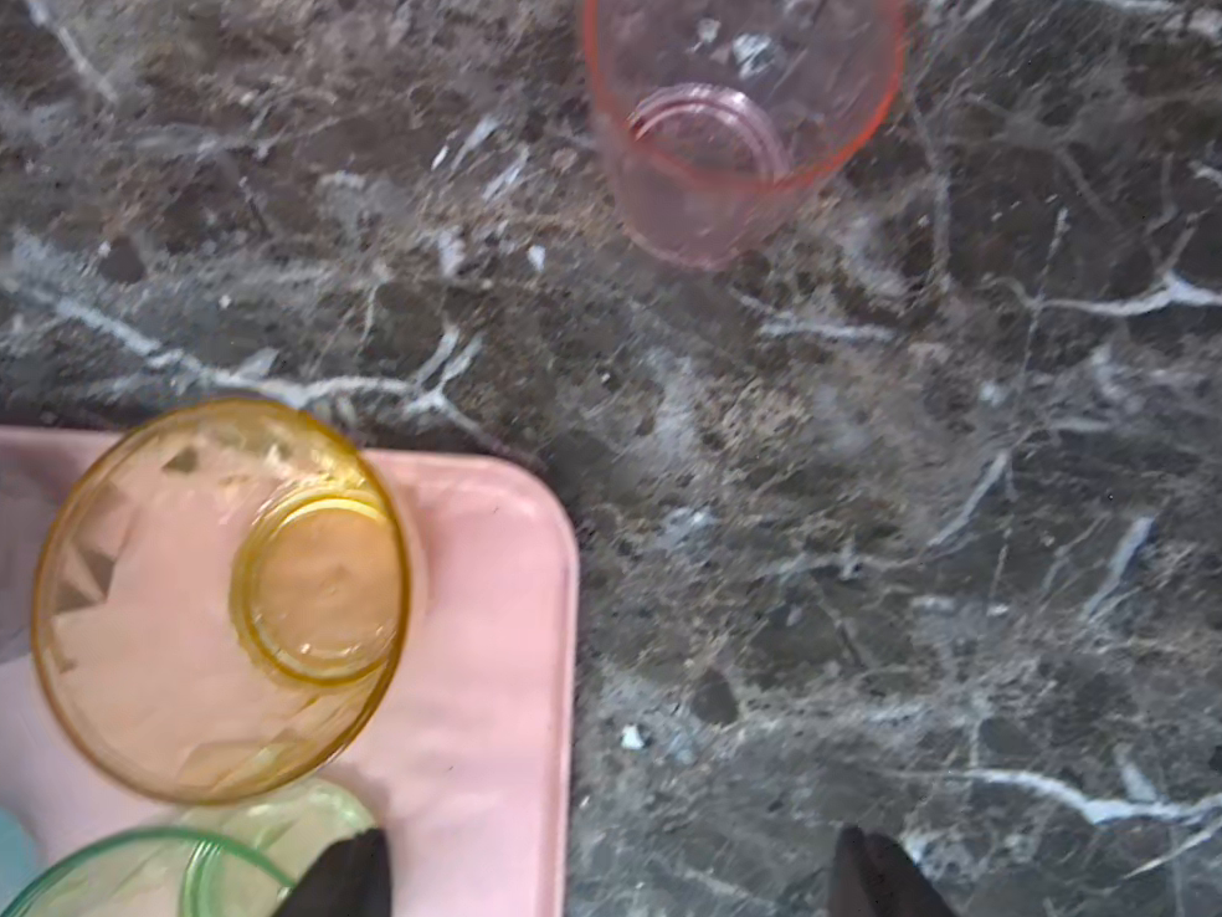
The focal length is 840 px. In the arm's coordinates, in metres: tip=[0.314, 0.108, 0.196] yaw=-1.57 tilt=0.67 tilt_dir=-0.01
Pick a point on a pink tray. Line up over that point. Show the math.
Pink tray: pixel (461, 756)
Where the gripper would land: (589, 692)
Offset right in the image: about -0.042 m
Offset up in the image: about -0.018 m
Image right, in the arm's axes = (cos(yaw), sin(yaw)) = (cos(-1.57), sin(-1.57)) = (0.001, -1.000)
Image up, in the arm's axes = (-sin(yaw), cos(yaw)) = (1.000, 0.001)
Move = offset right * image right + offset up * image up = -0.042 * (0.001, -1.000) + (-0.018) * (1.000, 0.001) = (-0.018, 0.042) m
Target = tip + move = (0.314, 0.108) + (-0.018, 0.042) = (0.296, 0.150) m
Distance to move = sqrt((-0.018)^2 + 0.042^2) = 0.046 m
Lined up before moving (within 0.02 m)? 0.046 >= 0.02, so no
